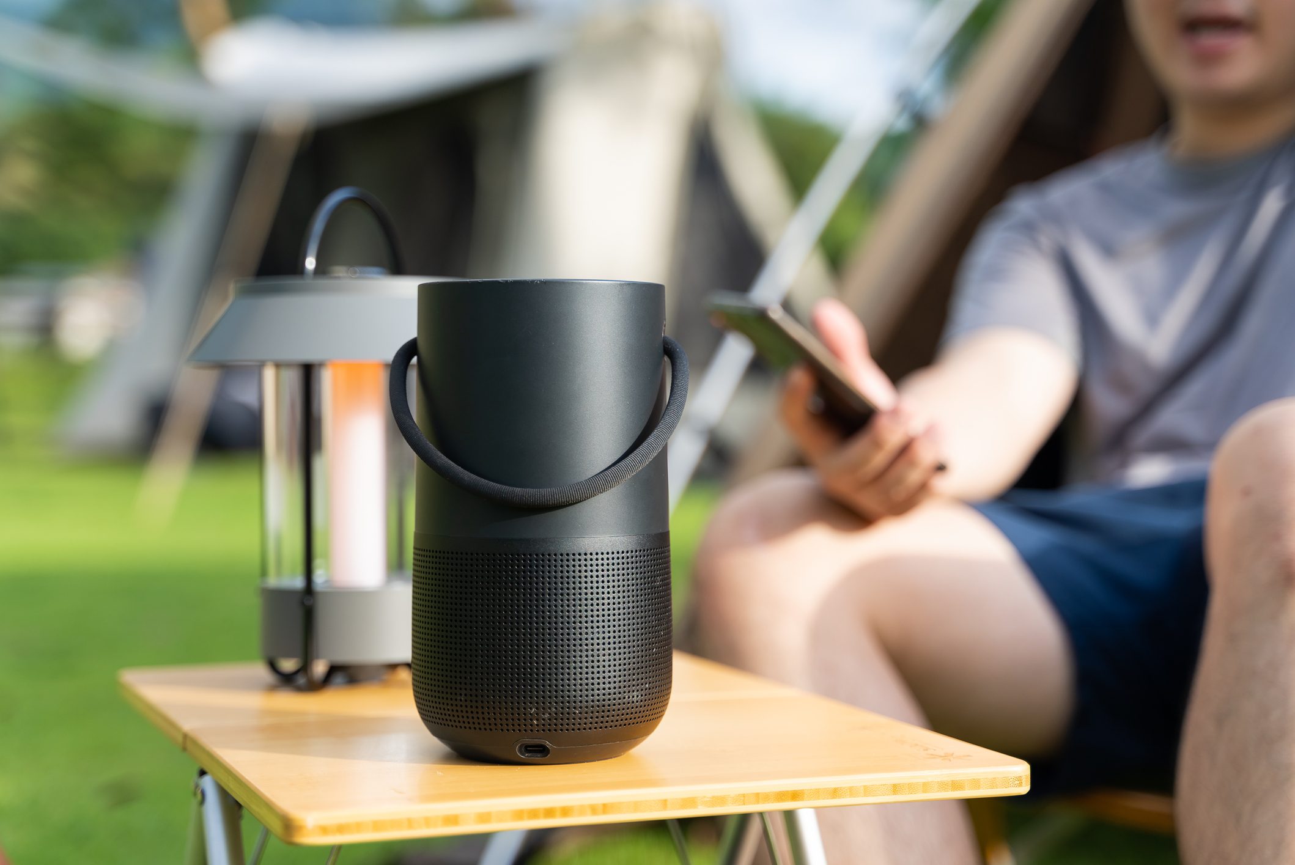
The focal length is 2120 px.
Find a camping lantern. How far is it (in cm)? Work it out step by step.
Position in the image: (331, 458)
Opposite edges: (319, 206), (338, 672)
Size in pixels = sqrt((338 - 319)^2 + (672 - 206)^2) = 466 px
True size ≈ 24.1 cm
Depth = focal length * true size / size in pixels = 2120 * 24.1 / 466 = 109.6 cm
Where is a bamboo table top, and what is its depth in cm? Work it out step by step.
Position in the image: (456, 795)
Opposite edges: (126, 692), (1026, 769)
Size in pixels = sqrt((1026 - 126)^2 + (769 - 692)^2) = 903 px
True size ≈ 37.3 cm
Depth = focal length * true size / size in pixels = 2120 * 37.3 / 903 = 87.6 cm
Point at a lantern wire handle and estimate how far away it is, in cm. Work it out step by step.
Position in the image: (309, 420)
Opposite edges: (297, 684), (351, 187)
Size in pixels = sqrt((351 - 297)^2 + (684 - 187)^2) = 500 px
True size ≈ 25.8 cm
Depth = focal length * true size / size in pixels = 2120 * 25.8 / 500 = 109.4 cm
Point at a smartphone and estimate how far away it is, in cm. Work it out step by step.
Position in the image: (794, 351)
Opposite edges: (718, 291), (870, 419)
Size in pixels = sqrt((870 - 718)^2 + (419 - 291)^2) = 199 px
True size ≈ 10.4 cm
Depth = focal length * true size / size in pixels = 2120 * 10.4 / 199 = 110.8 cm
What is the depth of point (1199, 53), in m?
1.38
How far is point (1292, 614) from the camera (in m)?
0.94
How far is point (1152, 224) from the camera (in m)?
1.44
